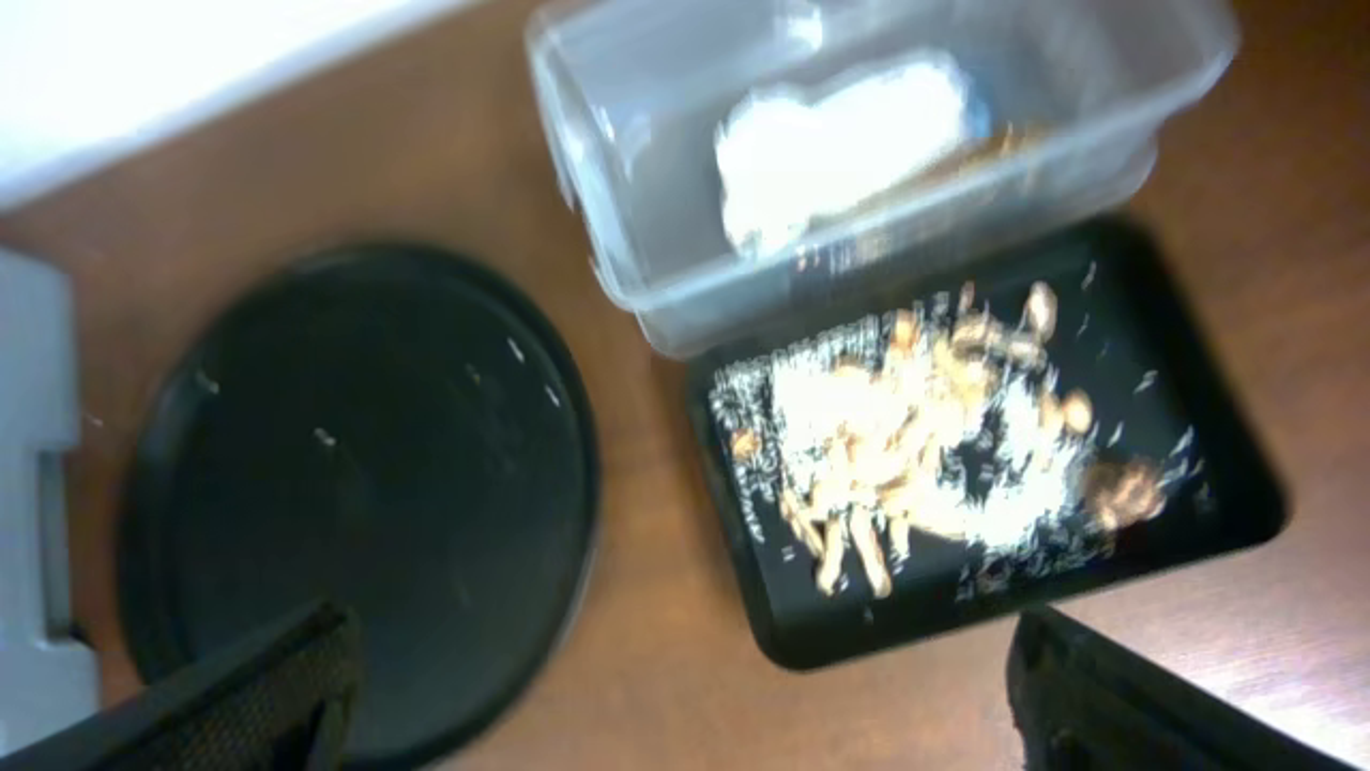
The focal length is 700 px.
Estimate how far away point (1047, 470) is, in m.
0.388
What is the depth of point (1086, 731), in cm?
7.8
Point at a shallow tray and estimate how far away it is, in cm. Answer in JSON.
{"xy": [1097, 260], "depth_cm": 40.8}
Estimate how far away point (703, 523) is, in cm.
42.5
